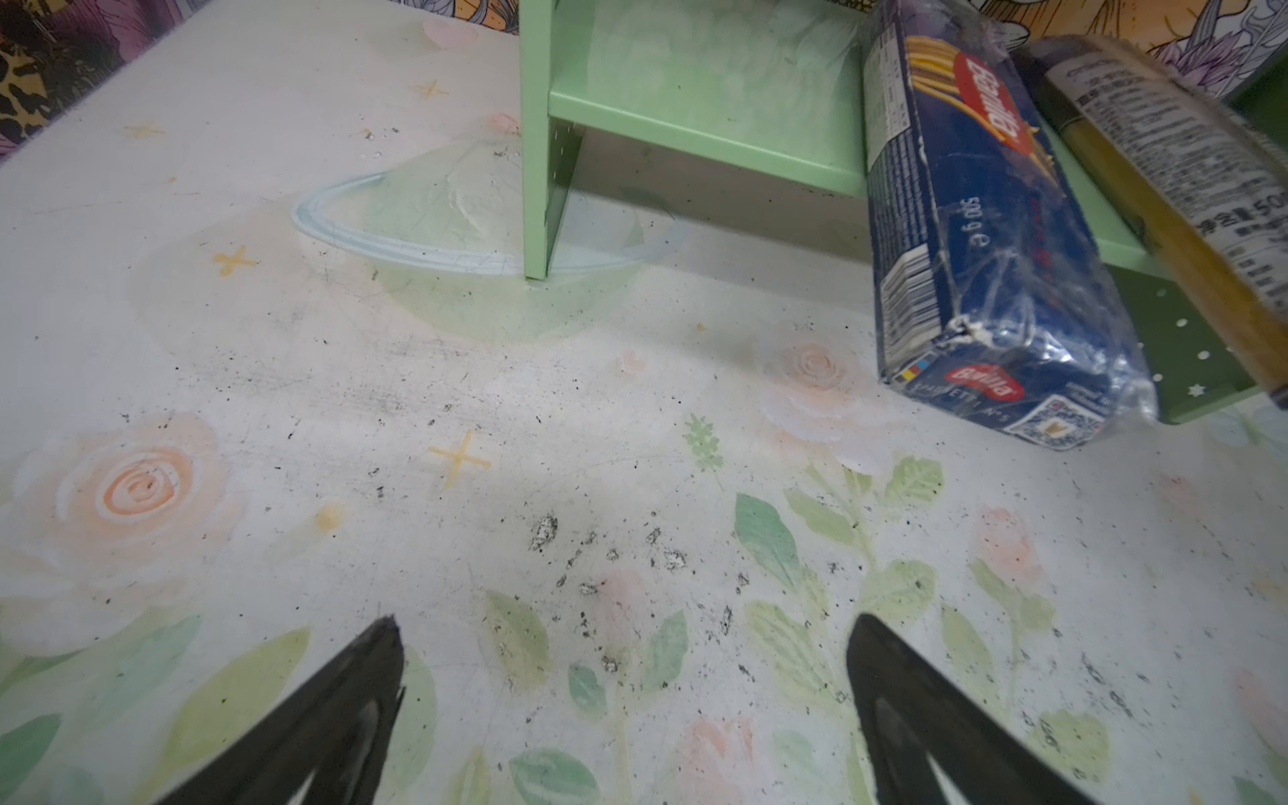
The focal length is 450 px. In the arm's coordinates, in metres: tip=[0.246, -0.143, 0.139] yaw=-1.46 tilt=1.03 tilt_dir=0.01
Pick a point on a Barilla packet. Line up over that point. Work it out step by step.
Barilla packet: at (1003, 325)
Where the gripper would land: (582, 668)
Gap right in the image ≈ 0.108 m
Gap up in the image ≈ 0.078 m
Image right, in the arm's axes = (cos(yaw), sin(yaw)) = (cos(-1.46), sin(-1.46)) = (0.111, -0.994)
Image up, in the arm's axes = (-sin(yaw), cos(yaw)) = (0.994, 0.111)
Move = gap right × image right + gap up × image up = 0.108 × (0.111, -0.994) + 0.078 × (0.994, 0.111) = (0.090, -0.099) m
New position = tip + move = (0.246, -0.143) + (0.090, -0.099) = (0.336, -0.242) m
Length of the move = √(0.090² + (-0.099)²) = 0.134 m
Already lined up (within 0.02 m)? 0.134 ≥ 0.02, so no
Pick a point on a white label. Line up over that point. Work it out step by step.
White label: at (887, 121)
Where the gripper would land: (582, 668)
Gap right in the image ≈ 0.119 m
Gap up in the image ≈ 0.202 m
Image right, in the arm's axes = (cos(yaw), sin(yaw)) = (cos(-1.46), sin(-1.46)) = (0.111, -0.994)
Image up, in the arm's axes = (-sin(yaw), cos(yaw)) = (0.994, 0.111)
Move = gap right × image right + gap up × image up = 0.119 × (0.111, -0.994) + 0.202 × (0.994, 0.111) = (0.214, -0.096) m
New position = tip + move = (0.246, -0.143) + (0.214, -0.096) = (0.460, -0.239) m
Length of the move = √(0.214² + (-0.096)²) = 0.235 m
Already lined up (within 0.02 m)? 0.235 ≥ 0.02, so no
